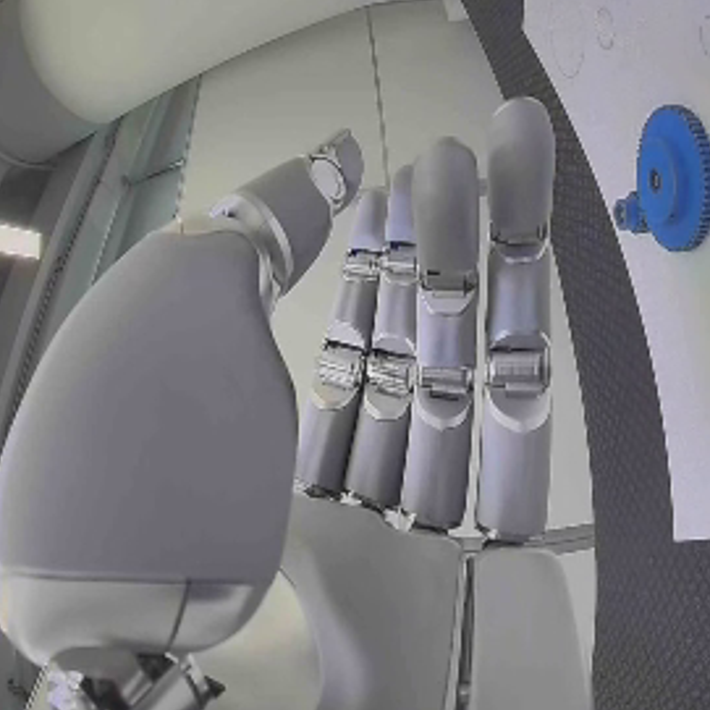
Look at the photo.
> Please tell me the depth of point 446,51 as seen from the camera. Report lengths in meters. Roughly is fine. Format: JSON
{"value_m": 1.18}
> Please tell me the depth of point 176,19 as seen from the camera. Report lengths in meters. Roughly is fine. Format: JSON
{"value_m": 0.88}
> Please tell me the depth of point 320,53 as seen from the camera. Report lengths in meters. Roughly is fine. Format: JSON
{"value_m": 1.30}
